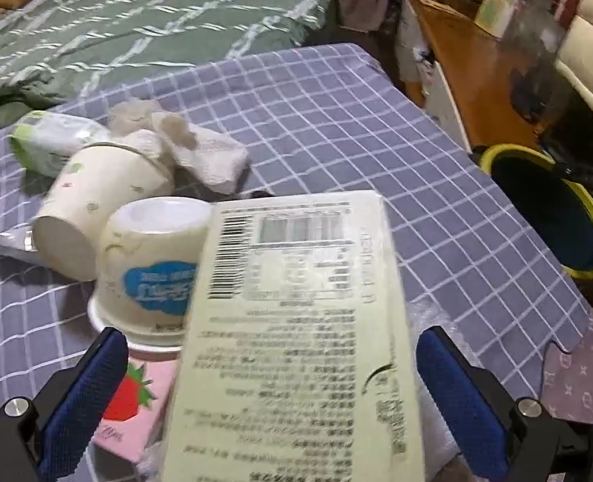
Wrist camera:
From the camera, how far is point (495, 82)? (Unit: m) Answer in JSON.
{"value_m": 0.896}

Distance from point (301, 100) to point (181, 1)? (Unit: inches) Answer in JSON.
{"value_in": 50.4}

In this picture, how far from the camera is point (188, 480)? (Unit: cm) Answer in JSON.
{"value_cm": 8.8}

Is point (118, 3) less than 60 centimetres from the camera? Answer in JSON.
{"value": false}

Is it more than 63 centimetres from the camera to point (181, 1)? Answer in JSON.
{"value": true}

